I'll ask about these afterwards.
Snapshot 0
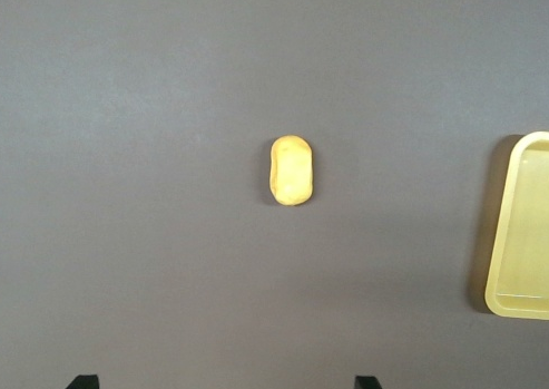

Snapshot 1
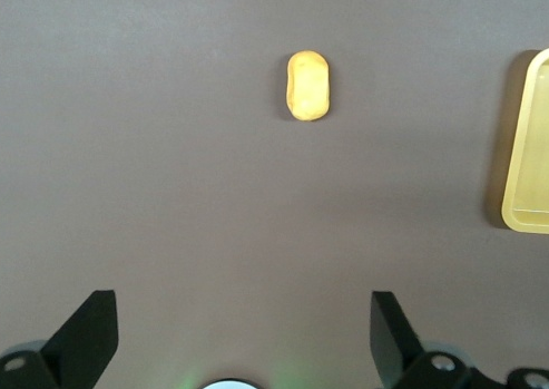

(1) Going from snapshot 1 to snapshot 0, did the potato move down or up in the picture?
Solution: down
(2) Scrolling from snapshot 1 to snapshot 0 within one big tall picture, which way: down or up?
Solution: up
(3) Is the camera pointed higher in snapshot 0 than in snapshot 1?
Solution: yes
